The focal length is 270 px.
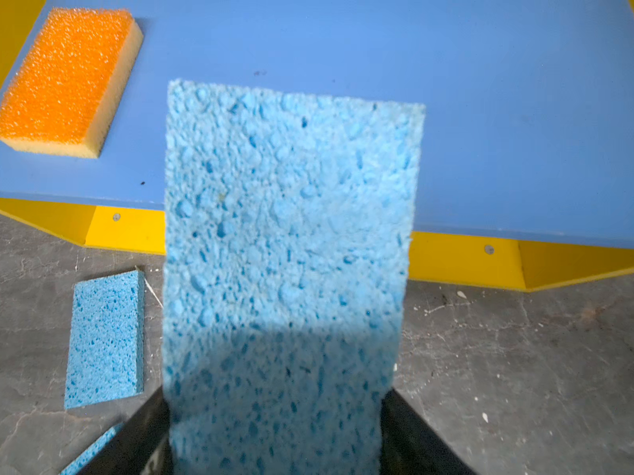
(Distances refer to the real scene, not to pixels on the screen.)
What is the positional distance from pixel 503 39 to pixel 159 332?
39.0 cm

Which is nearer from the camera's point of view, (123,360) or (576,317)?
(123,360)

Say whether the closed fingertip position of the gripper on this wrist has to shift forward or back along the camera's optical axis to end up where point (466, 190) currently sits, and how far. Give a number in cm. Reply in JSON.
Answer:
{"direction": "forward", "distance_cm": 8.8}

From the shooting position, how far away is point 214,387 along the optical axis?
7.5cm

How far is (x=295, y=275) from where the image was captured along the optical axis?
0.08 metres

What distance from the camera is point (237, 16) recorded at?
220mm

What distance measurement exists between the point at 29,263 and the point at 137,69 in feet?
0.91

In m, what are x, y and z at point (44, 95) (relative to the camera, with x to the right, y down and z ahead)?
(-0.198, -0.098, 0.165)

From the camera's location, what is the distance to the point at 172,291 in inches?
2.78

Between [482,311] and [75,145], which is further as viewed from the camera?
[482,311]

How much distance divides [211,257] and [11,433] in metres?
0.37

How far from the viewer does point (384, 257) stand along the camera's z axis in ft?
0.27

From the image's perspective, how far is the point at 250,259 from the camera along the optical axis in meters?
0.07

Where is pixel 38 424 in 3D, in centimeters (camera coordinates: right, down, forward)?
(-28.8, 18.3, 23.4)

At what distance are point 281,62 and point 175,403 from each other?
0.22 m

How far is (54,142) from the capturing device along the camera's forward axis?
16.0 centimetres

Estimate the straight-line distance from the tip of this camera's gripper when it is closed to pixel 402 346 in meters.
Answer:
0.22

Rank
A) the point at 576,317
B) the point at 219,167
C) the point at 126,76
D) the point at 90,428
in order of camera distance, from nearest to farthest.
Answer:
the point at 219,167, the point at 126,76, the point at 90,428, the point at 576,317

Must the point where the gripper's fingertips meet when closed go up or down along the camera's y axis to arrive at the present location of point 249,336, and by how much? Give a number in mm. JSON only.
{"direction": "up", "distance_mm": 23}

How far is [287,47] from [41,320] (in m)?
0.38

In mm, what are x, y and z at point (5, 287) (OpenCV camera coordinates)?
(-381, 57, 270)

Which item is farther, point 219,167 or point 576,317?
point 576,317

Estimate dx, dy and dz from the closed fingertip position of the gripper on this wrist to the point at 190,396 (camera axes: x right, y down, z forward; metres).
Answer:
(-0.021, -0.007, -0.019)

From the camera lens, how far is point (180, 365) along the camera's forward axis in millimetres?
72

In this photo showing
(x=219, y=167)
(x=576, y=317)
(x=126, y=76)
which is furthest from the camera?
(x=576, y=317)

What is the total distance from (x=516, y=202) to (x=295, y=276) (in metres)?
0.16

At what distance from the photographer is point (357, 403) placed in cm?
8.3
